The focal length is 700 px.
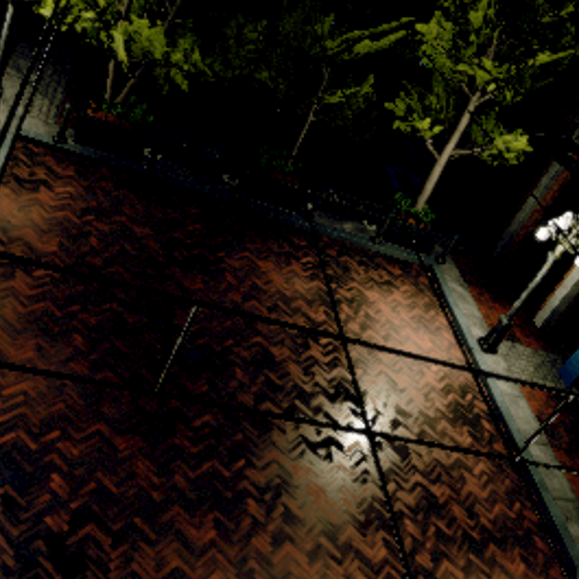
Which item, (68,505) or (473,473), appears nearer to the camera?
(68,505)

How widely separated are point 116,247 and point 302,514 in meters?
5.78

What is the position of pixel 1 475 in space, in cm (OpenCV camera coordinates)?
(-328, 213, 837)

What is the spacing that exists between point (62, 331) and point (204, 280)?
3.07 metres

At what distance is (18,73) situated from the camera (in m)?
15.7

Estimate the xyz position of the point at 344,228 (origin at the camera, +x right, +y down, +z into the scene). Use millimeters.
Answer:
(1348, -1465, 16591)

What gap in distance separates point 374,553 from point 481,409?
4735 mm

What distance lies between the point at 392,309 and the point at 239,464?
6.15 meters

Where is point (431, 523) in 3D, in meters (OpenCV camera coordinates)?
(2.18, 3.54, 10.53)

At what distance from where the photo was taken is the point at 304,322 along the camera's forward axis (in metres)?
13.2

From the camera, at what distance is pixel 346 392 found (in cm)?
1211

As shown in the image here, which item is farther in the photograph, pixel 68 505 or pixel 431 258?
pixel 431 258

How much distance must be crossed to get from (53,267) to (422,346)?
1222 centimetres

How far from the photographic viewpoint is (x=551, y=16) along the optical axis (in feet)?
44.9

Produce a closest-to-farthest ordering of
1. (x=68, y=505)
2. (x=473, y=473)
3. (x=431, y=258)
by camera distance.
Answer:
(x=68, y=505), (x=473, y=473), (x=431, y=258)

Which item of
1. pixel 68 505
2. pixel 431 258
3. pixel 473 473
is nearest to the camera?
pixel 68 505

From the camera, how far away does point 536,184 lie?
1858 cm

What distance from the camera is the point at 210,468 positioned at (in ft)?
31.7

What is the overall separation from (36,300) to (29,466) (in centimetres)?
300

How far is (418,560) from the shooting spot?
9.87m

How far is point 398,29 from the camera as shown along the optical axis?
14.3 metres

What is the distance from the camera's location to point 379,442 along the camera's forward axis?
37.6 feet
